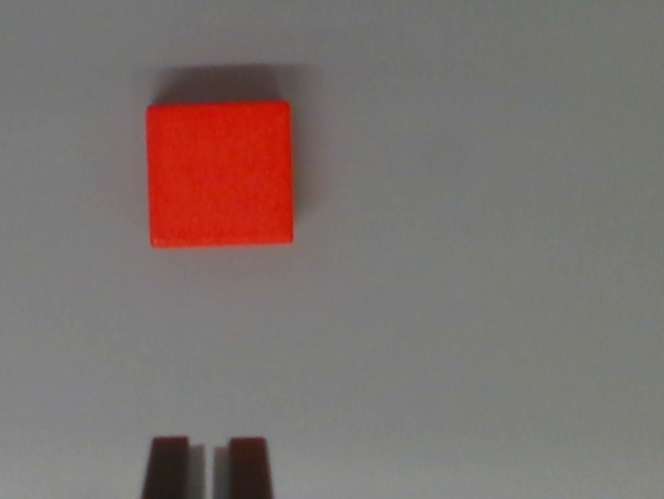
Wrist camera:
**Does the red block fit in 0.03m of space side to side?**
No

